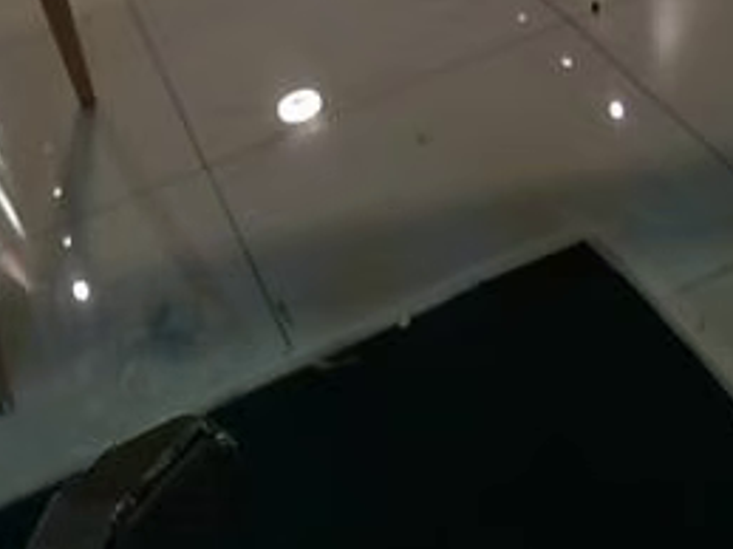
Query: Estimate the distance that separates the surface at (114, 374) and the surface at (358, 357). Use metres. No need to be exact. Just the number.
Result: 0.3
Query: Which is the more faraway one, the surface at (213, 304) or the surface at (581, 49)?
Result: surface at (581, 49)
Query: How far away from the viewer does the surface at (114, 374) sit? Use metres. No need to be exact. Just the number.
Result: 1.3
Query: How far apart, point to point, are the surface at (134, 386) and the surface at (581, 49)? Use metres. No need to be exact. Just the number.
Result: 0.7
